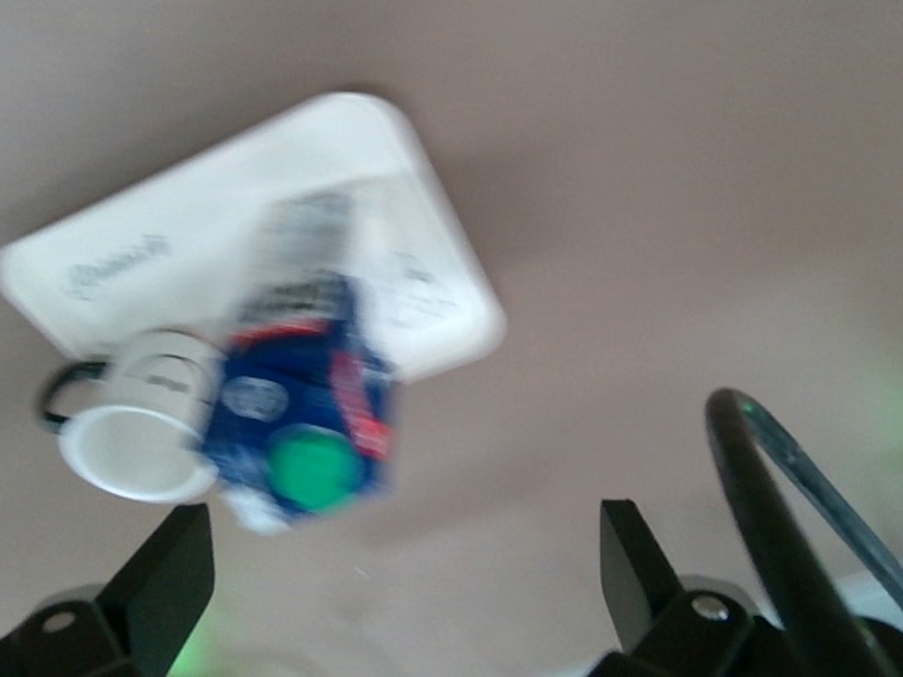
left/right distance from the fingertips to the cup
left 8.6 inches
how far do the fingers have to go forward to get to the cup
11.9 inches
